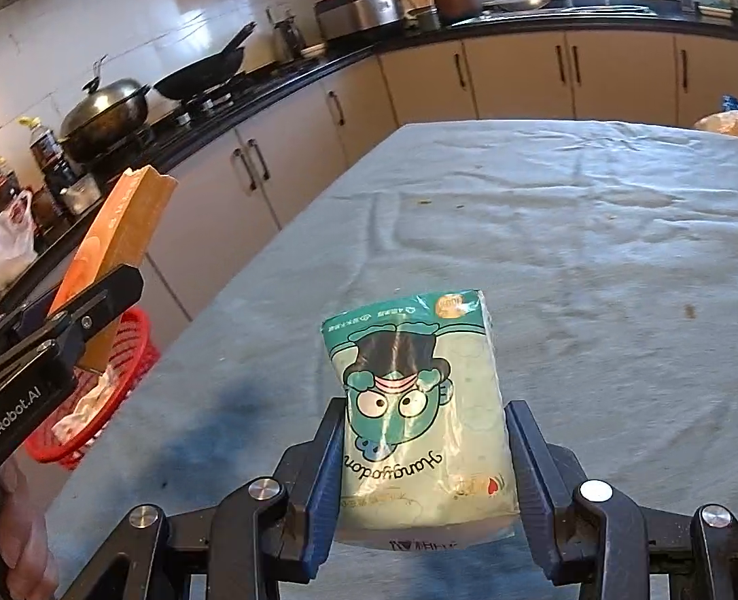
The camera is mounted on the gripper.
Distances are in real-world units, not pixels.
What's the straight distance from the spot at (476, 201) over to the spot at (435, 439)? Looks like 12.3 inches.
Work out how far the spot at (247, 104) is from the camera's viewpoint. Roughly 40.0 inches.
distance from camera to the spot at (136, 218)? It's 6.8 inches away.
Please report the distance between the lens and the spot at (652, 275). It's 9.3 inches away.
